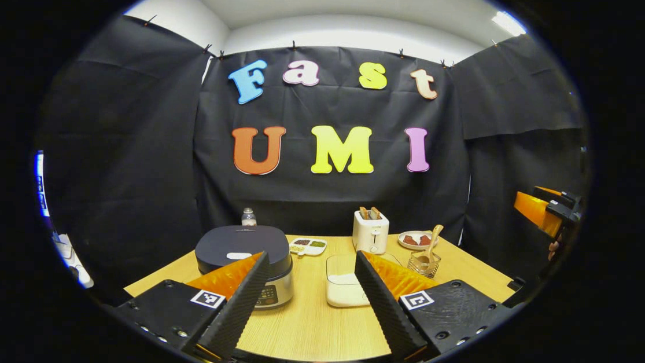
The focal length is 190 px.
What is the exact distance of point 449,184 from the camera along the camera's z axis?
990 millimetres

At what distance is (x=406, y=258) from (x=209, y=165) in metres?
1.132

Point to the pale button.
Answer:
(238, 256)

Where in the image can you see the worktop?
(309, 323)

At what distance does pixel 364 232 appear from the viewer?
0.654 meters

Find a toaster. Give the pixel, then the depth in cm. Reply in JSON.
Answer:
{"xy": [370, 231], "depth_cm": 64.5}

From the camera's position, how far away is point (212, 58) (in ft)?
2.872

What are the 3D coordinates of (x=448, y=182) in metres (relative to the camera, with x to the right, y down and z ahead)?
(0.811, 0.017, 0.992)

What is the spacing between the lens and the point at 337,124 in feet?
3.275

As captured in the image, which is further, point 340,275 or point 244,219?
point 244,219

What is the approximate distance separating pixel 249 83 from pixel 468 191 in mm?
1652

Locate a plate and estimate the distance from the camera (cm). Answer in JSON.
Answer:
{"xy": [416, 238], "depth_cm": 76.6}

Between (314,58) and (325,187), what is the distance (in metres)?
0.952

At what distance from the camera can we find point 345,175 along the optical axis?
100.6cm

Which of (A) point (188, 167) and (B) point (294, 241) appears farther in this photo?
(A) point (188, 167)

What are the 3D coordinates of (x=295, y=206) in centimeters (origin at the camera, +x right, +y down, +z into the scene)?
(-14.8, 15.5, 98.7)

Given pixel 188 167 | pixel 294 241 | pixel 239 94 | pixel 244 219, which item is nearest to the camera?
pixel 244 219

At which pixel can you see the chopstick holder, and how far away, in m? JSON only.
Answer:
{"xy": [423, 263], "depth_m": 0.423}

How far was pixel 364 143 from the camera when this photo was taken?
3.303 ft

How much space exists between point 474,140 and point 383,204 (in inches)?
32.00

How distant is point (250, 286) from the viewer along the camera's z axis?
94mm

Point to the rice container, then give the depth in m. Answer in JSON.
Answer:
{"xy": [342, 288], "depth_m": 0.393}

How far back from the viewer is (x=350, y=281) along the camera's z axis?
438mm
